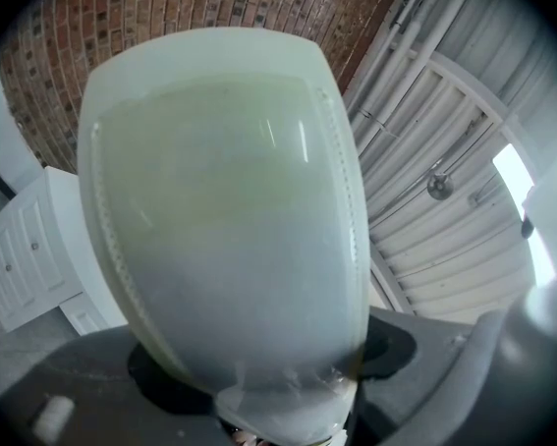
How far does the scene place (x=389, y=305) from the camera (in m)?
1.393

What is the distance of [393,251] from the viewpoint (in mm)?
1484

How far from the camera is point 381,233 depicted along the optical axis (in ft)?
5.101

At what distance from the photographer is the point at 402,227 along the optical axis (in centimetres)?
133.4

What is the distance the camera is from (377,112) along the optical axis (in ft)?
2.853

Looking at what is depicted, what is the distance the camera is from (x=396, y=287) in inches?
56.32

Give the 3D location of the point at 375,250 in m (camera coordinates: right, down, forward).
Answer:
(1.186, 0.334, 1.612)

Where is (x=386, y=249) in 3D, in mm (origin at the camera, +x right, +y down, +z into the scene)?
(1295, 303, 1545)

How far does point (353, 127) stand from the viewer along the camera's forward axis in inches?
41.63

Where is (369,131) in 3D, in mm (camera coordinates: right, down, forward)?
(722, -725, 964)

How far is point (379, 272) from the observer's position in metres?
1.475

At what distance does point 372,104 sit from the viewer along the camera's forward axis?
0.876 m
